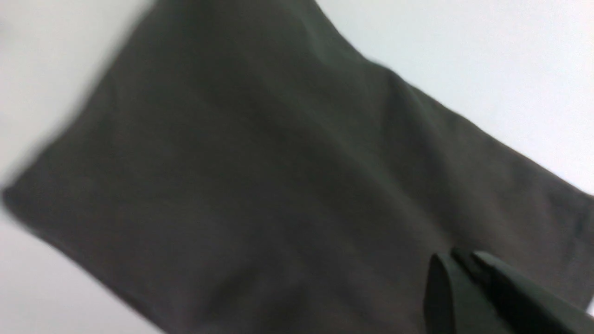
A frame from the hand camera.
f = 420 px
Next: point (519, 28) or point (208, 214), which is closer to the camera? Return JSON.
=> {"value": "point (208, 214)"}
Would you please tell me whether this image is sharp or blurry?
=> The image is rather blurry, with soft edges and little fine detail.
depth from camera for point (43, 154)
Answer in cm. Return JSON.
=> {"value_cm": 29.0}
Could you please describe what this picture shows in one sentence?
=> A dark grey-green piece of fabric lies on a pale surface, with part of a black gripper visible at the bottom right.
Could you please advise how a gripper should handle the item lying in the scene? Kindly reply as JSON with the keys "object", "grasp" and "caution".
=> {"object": "dark fabric", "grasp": "pinch an edge or a raised fold and lift slowly", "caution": "it is soft and will change shape, so avoid snagging or dragging it"}
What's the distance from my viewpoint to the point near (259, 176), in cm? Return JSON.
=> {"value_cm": 29.4}
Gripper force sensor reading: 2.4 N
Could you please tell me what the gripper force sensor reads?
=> The gripper force sensor reads 2.4 N.
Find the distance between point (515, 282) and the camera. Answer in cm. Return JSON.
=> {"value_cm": 9.3}
